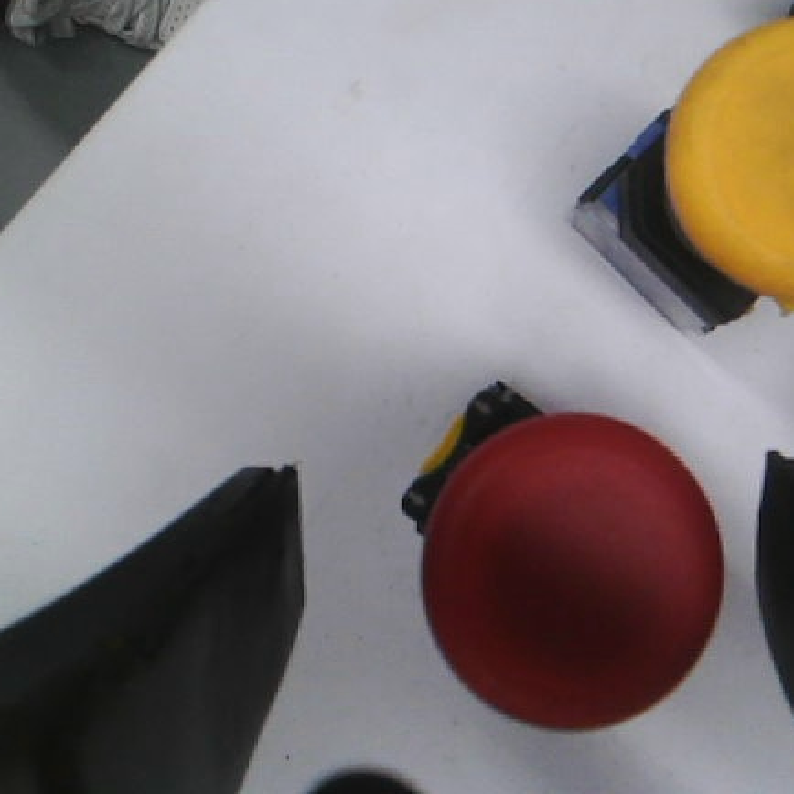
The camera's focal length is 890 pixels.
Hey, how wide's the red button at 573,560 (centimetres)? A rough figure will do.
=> About 4 centimetres.
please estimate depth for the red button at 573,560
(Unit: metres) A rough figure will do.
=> Depth: 0.11 metres.
